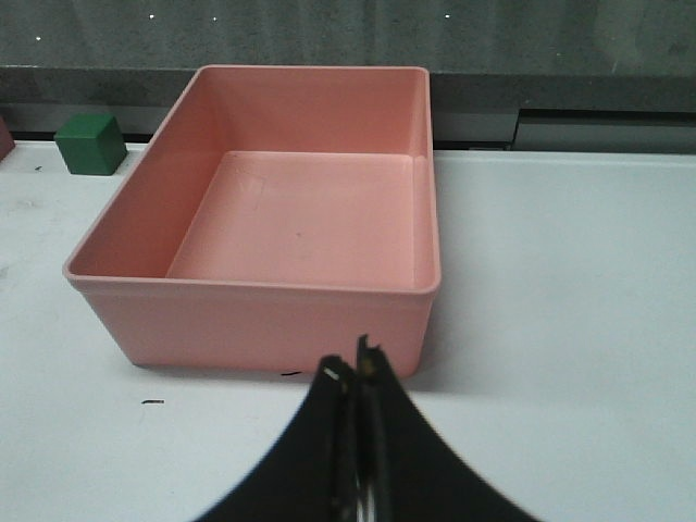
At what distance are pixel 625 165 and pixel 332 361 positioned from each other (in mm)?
589

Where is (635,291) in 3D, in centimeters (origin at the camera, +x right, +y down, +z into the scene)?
(24.7, 3.7, 45.8)

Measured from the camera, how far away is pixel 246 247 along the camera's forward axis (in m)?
0.51

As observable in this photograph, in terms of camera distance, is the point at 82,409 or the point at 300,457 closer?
the point at 300,457

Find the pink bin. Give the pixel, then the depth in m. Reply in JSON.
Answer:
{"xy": [251, 287], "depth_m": 0.331}

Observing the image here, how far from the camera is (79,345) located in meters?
0.43

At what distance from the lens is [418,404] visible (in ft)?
1.26

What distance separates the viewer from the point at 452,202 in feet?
1.82

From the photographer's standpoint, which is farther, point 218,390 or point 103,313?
point 218,390

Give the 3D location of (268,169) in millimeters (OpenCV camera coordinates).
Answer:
(-86, -89, 603)

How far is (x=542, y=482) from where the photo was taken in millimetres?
340

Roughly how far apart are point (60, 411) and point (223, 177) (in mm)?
292

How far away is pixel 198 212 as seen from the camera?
54.7cm

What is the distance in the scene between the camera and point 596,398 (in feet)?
1.26

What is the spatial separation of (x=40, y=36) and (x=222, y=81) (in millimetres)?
271

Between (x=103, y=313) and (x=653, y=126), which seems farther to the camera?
(x=653, y=126)

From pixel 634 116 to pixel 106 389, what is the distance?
1.919 ft

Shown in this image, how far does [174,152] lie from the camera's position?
496 millimetres
